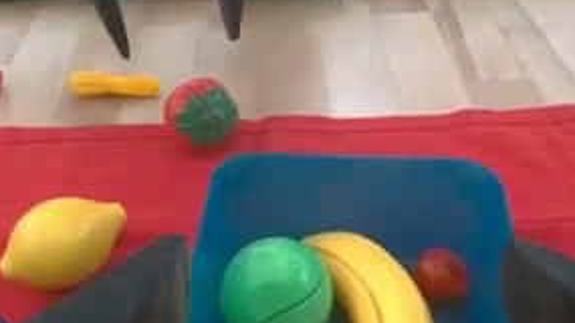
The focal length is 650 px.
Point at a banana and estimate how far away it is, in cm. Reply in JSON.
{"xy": [376, 289], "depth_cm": 27.9}
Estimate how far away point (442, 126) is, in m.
0.416
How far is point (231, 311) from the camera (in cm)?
27.2
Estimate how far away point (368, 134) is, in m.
0.413
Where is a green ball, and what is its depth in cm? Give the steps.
Position in the image: (277, 285)
Opposite edges: (220, 310), (328, 275)
Size in the image = √((328 - 220)² + (310 - 275)²) = 114 px
Physical size ≈ 4.7 cm
Depth = focal length · physical size / size in the image = 650 · 4.7 / 114 = 26.8 cm
